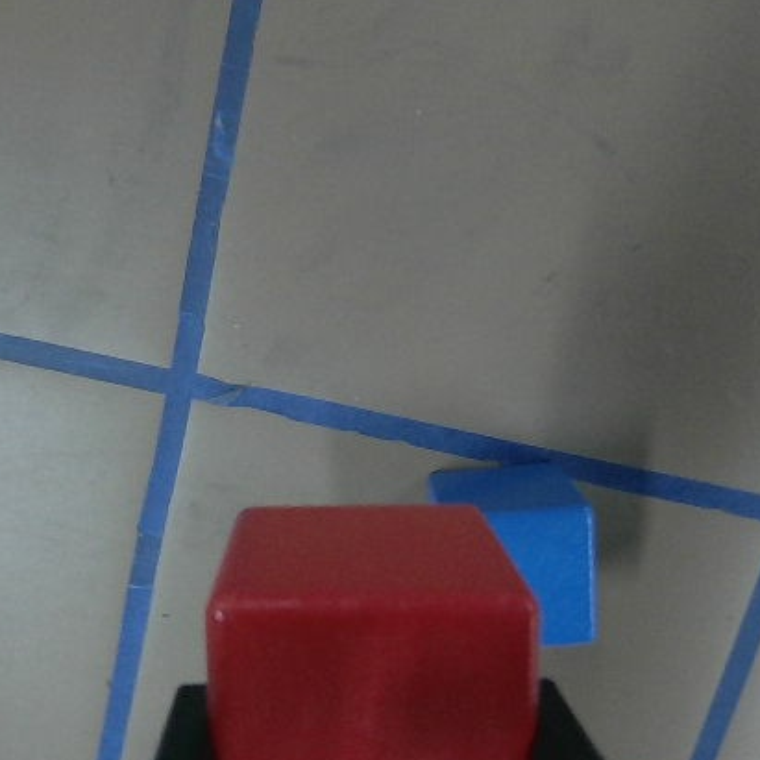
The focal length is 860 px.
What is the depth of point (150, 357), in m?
0.320
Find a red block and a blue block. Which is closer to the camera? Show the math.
Red block: pixel (372, 631), depth ≈ 13.0 cm
Blue block: pixel (540, 518), depth ≈ 27.4 cm
Depths: 13.0 < 27.4
Closer to the camera: red block
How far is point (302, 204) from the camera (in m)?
0.306
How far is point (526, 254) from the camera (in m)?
0.306
